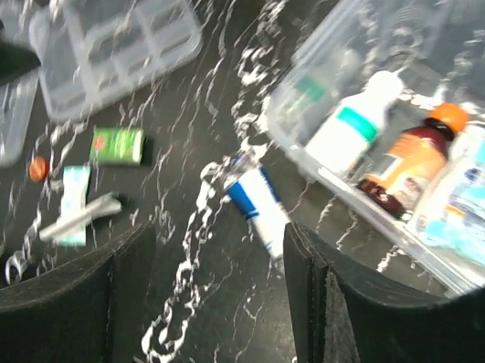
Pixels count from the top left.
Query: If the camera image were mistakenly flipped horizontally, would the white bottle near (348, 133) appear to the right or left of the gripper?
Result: left
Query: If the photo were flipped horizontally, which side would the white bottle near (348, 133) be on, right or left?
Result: left
